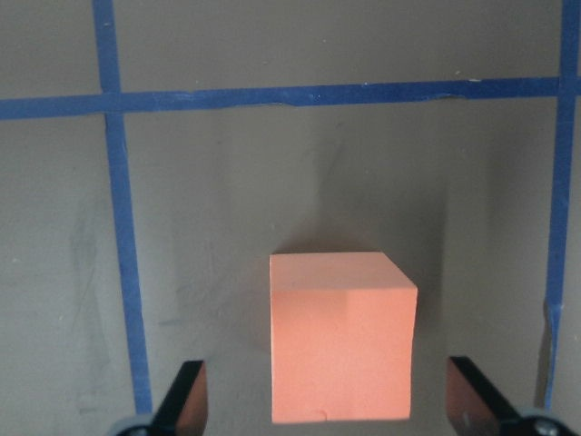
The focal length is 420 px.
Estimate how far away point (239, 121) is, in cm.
21.3
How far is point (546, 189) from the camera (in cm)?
22.4
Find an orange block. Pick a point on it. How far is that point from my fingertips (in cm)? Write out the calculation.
Where the fingertips would meet: at (323, 371), depth ≈ 16.0 cm
Orange block: at (343, 306), depth ≈ 17.3 cm
Ahead = object depth - fingertip depth = 17.3 - 16.0 = 1.3 cm
Right of the fingertips ≈ 0.9 cm
Down from the fingertips ≈ -2.2 cm
Distance = √(ahead² + right² + down²) = √(1.3² + 0.9² + (-2.2)²) = 2.7 cm
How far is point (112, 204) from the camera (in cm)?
21.9
